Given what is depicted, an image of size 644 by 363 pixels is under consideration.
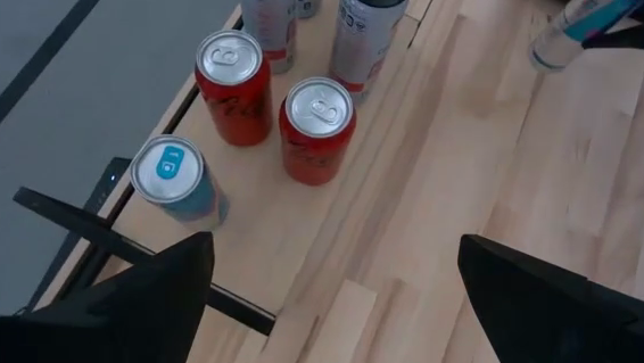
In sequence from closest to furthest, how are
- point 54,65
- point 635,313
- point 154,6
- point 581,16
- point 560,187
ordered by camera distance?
point 635,313
point 581,16
point 560,187
point 54,65
point 154,6

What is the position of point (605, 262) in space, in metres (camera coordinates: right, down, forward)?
(0.348, 0.099, 0.453)

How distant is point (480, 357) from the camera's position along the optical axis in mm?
409

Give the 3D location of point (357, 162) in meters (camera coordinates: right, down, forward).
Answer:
(0.045, -0.024, 0.466)

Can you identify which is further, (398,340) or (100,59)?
(100,59)

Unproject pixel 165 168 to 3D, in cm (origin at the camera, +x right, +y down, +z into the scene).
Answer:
(-11.2, -0.9, 26.1)

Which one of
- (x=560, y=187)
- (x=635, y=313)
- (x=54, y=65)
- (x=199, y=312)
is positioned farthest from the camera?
(x=54, y=65)

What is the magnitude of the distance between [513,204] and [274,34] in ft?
1.151

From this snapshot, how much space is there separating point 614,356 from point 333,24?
468 mm

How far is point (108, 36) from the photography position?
1.441 meters

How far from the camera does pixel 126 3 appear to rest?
1491mm

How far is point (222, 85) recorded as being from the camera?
0.298 m

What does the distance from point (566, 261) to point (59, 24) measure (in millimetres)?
1823

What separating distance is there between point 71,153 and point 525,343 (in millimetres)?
1544

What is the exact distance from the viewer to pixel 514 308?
3.37 inches

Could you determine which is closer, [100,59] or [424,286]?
[424,286]

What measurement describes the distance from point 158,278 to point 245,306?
0.588ft

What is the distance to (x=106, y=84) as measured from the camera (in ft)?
4.530

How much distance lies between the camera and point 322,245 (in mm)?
432

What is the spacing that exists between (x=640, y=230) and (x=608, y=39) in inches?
9.54

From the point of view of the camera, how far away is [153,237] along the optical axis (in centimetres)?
37.5

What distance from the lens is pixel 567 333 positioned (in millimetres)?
71

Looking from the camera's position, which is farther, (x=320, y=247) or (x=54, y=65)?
(x=54, y=65)
